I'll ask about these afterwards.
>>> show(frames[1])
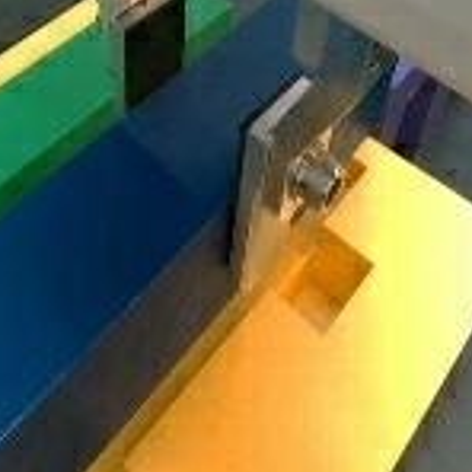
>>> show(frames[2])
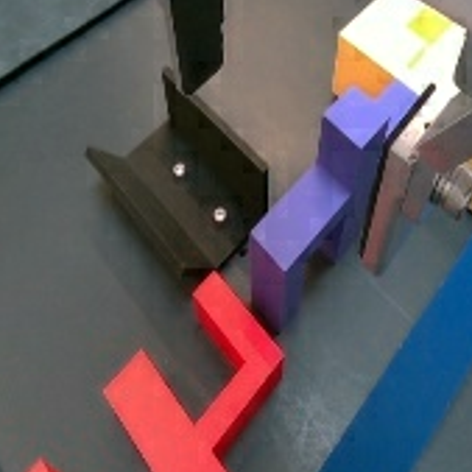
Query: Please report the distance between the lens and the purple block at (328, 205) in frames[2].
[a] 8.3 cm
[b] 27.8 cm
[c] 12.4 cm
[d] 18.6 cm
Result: [b]
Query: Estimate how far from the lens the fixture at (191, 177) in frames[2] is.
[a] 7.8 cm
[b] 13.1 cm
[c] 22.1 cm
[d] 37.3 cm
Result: [d]
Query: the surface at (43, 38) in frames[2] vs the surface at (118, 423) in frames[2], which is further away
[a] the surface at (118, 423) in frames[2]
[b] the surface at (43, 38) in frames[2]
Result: [b]
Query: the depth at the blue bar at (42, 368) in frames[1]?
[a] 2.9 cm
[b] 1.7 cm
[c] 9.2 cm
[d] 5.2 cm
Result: [c]
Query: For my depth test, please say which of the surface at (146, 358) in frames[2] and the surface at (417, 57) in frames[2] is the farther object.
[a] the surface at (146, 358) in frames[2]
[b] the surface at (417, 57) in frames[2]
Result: [b]
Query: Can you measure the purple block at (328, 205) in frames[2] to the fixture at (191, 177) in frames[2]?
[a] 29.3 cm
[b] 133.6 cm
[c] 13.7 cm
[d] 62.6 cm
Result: [c]
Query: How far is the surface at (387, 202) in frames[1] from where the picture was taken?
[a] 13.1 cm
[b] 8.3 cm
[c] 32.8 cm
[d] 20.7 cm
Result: [d]
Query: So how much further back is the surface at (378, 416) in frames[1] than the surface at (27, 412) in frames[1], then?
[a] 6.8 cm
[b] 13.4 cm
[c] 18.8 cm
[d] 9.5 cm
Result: [a]
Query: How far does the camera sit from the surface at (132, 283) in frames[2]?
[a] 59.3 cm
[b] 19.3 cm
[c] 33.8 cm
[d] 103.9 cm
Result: [c]
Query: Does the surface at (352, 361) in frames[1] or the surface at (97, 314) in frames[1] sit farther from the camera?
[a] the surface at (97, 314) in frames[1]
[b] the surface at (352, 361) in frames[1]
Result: [b]
